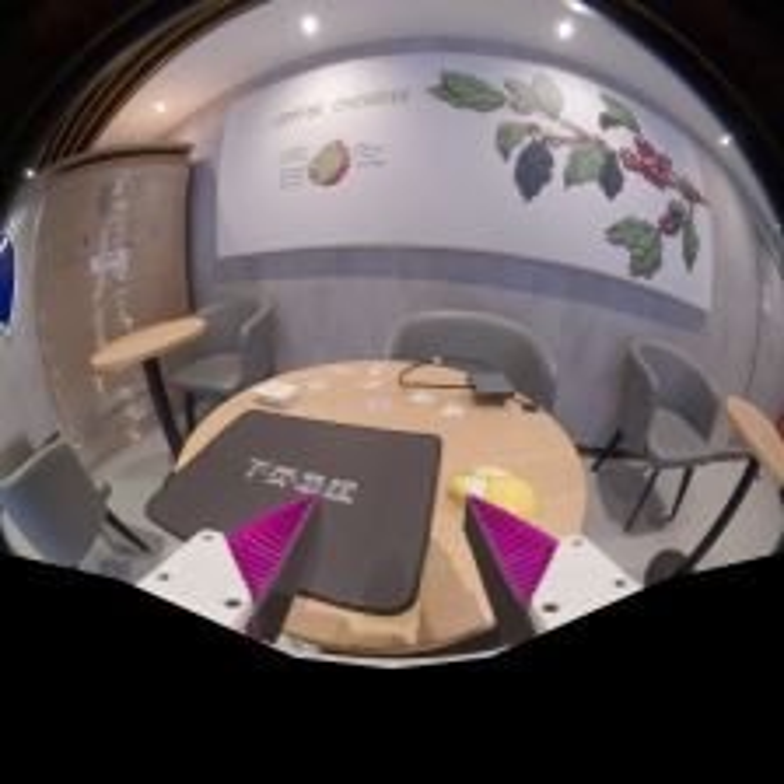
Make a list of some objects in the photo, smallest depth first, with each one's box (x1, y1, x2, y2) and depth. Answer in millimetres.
1. round wooden table: [175, 360, 588, 654]; 191 mm
2. yellow plush toy: [448, 466, 539, 522]; 267 mm
3. black mat: [147, 410, 441, 612]; 310 mm
4. white card stack: [252, 382, 298, 410]; 470 mm
5. round wooden table: [91, 318, 206, 458]; 790 mm
6. gray chair: [385, 312, 556, 413]; 1176 mm
7. gray chair: [168, 298, 273, 430]; 1735 mm

